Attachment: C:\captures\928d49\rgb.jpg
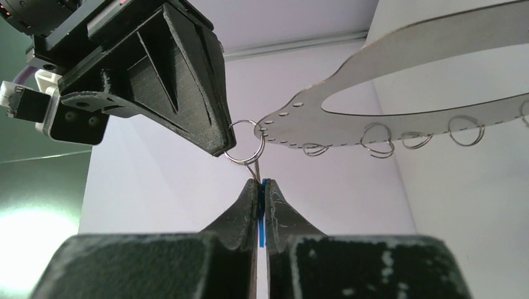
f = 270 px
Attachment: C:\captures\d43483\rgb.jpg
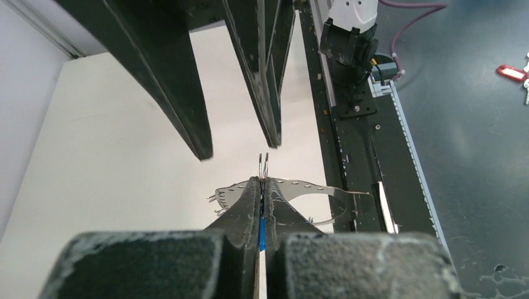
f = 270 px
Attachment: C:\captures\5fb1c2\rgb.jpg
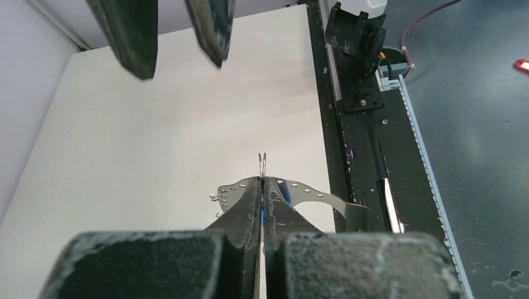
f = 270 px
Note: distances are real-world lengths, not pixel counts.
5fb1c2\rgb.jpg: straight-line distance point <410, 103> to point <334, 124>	5.4 inches
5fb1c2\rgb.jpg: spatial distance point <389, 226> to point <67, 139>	28.6 inches
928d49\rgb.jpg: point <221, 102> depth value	5.8 inches
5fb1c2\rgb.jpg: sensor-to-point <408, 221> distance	15.8 inches
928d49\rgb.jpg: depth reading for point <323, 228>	28.2 inches
